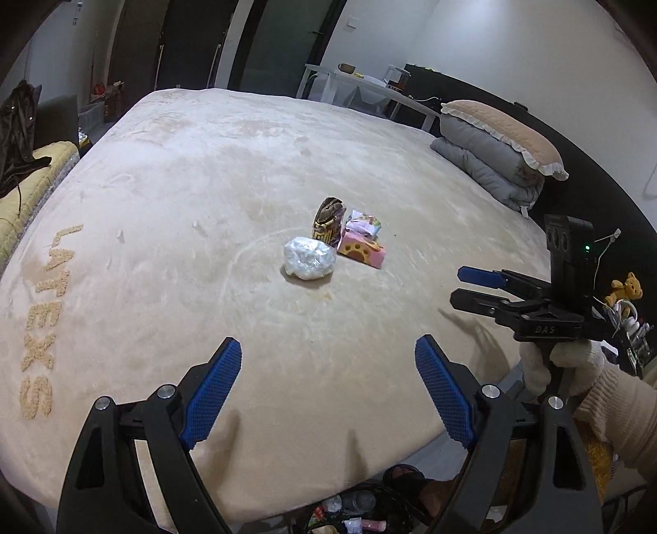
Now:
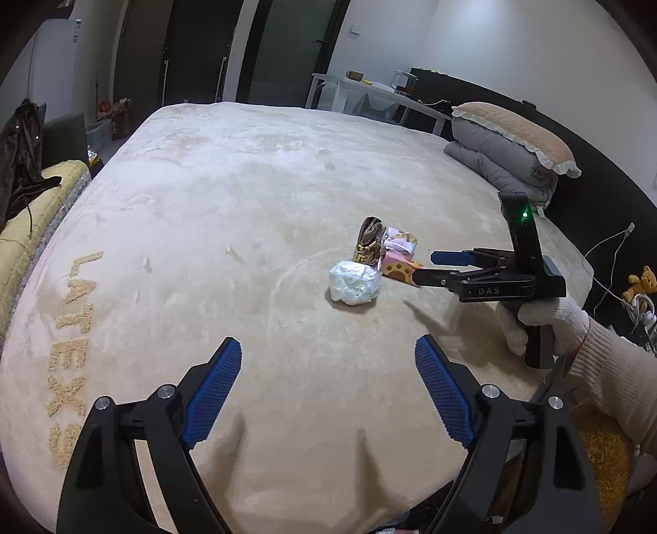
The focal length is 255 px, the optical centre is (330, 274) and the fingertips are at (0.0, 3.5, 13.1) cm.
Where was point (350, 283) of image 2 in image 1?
[303, 258]
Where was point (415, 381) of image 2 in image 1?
[362, 356]
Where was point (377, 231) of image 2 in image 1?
[335, 210]
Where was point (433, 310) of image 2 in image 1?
[391, 291]
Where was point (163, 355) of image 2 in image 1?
[125, 315]
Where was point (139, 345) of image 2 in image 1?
[106, 306]
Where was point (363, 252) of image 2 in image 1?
[319, 230]
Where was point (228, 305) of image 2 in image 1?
[187, 273]
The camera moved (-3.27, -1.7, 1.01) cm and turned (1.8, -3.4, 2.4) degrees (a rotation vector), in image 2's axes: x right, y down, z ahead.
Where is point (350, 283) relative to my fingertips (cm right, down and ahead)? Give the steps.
Match in image 1: (303, 258)
Lens distortion: small
Without the rotation = (303, 258) rotated by (-1.8, 3.4, -2.4) degrees = (318, 267)
Disparity in x = 318 - 350 = -32 px
Pixels from centre = 318 - 330 = -12 px
Depth = (focal length * move right - pixels from centre * move ahead) / disparity = (255 * (-3.27) - (-12) * 1.01) / (-32) = (-833.85 - (-12.12)) / (-32) = -821.73 / (-32) = 25.7 cm
Right of the camera = (x - centre x) * depth / focal length = (350 - 330) * 25.7 / 255 = 2.0 cm
Down from the camera = (y - centre y) * depth / focal length = (283 - 274) * 25.7 / 255 = 0.9 cm
From the fingertips = (right, down, depth) - fingertips = (2.0, 0.9, 25.7) - (0.0, 3.5, 13.1) = (2.0, -2.6, 12.6) cm
Would the fingertips close on that exact spot? no
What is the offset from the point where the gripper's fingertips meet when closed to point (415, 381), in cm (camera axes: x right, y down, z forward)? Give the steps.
Match in image 1: (362, 356)
Lens distortion: too large to triangulate
Depth by eye ~ 21.3 cm
Right of the camera ~ 8.0 cm
Down from the camera ~ 10.0 cm
From the fingertips = (right, down, depth) - fingertips = (8.0, 10.0, 21.3) - (0.0, 3.5, 13.1) = (8.0, 6.5, 8.2) cm
Would the fingertips close on that exact spot? no
